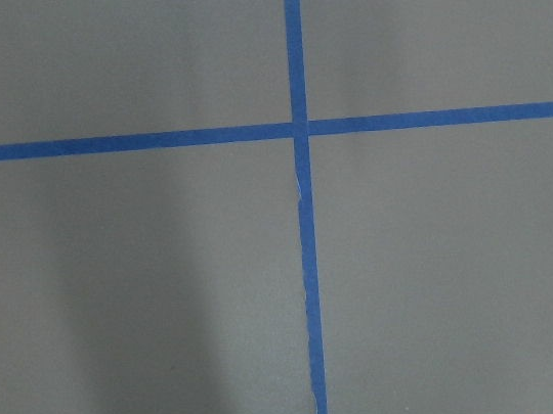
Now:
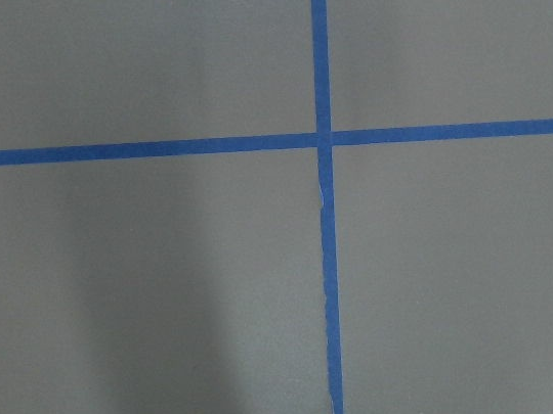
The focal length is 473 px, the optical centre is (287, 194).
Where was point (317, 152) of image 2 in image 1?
[294, 143]
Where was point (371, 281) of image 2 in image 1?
[352, 275]
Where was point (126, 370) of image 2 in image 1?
[102, 371]
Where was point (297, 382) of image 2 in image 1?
[279, 380]
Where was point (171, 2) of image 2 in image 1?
out of view
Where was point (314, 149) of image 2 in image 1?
[291, 140]
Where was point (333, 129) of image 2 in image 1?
[309, 118]
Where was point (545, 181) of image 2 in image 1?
[530, 168]
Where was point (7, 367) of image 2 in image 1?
out of view
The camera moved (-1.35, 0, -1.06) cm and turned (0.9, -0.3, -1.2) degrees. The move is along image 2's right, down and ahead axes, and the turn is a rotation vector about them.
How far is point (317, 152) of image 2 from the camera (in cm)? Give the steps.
Same point in image 1: (294, 143)
Lens distortion: small
Corrected for the turn = (294, 143) rotated by (-0.9, 0.3, 1.2) degrees = (297, 151)
Parallax in x = 297 − 317 = -20 px
Pixels from centre = 297 − 287 = 10 px
Depth = (focal length × move right − pixels from centre × move ahead) / parallax = (473 × (-1.35) − 10 × (-1.06)) / (-20) = (-638.55 − (-10.6)) / (-20) = -627.95 / (-20) = 31.4 cm
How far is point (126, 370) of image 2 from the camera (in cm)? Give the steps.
Same point in image 1: (102, 371)
Lens distortion: small
Corrected for the turn = (102, 371) rotated by (-0.9, 0.3, 1.2) degrees = (100, 375)
Parallax in x = 100 − 126 = -26 px
Pixels from centre = 100 − 287 = -187 px
Depth = (focal length × move right − pixels from centre × move ahead) / parallax = (473 × (-1.35) − (-187) × (-1.06)) / (-26) = (-638.55 − 198.22) / (-26) = -836.77 / (-26) = 32.2 cm
